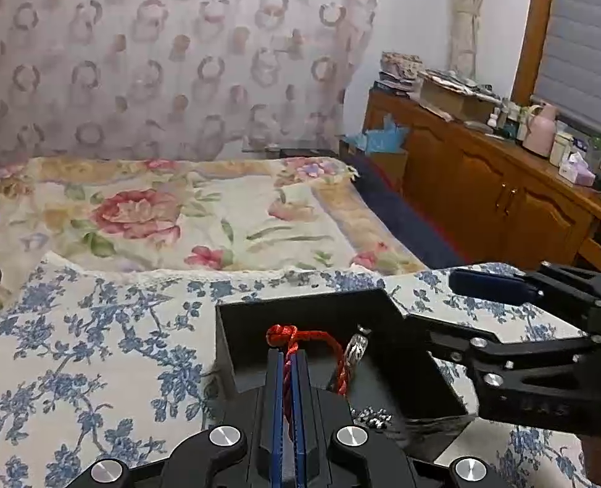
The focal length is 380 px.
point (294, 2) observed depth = 1.73 m
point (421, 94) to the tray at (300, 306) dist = 1.88 m
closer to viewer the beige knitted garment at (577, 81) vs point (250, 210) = beige knitted garment not visible
